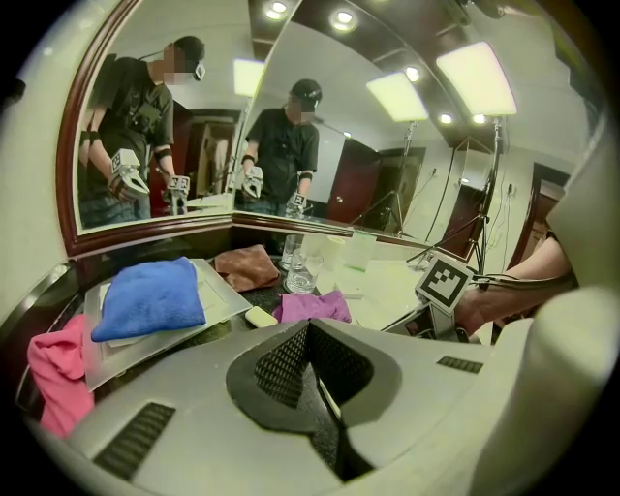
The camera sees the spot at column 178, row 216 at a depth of 10.1 inches.
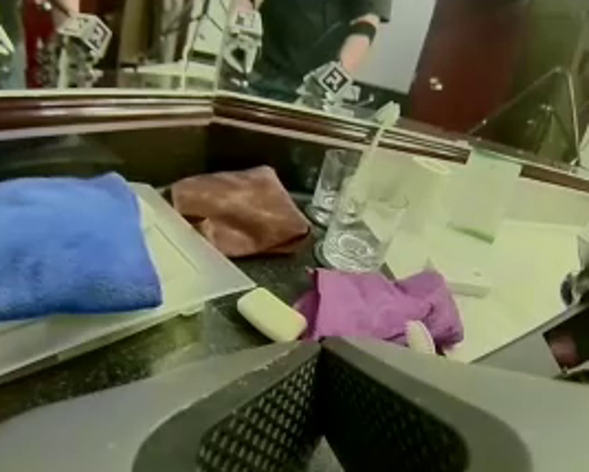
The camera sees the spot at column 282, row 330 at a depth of 10.3 inches.
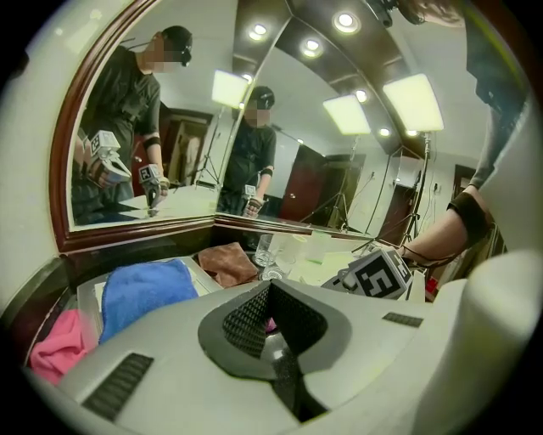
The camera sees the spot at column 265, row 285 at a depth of 3.8 inches.
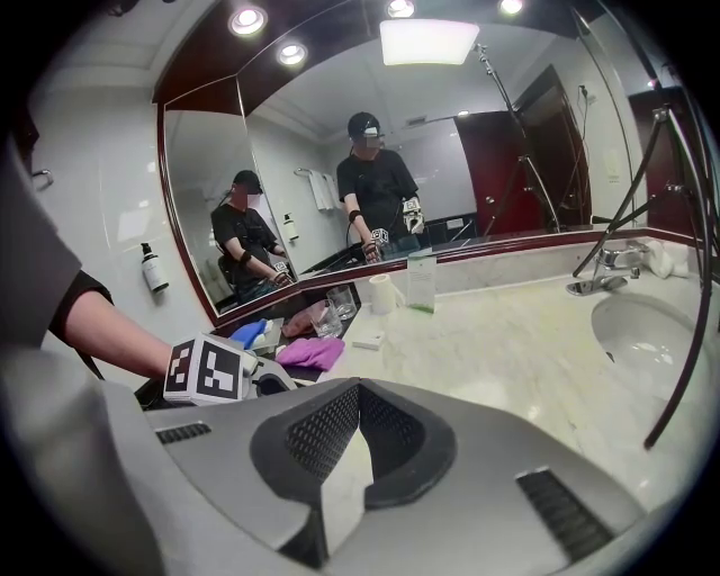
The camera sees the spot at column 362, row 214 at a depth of 41.4 inches.
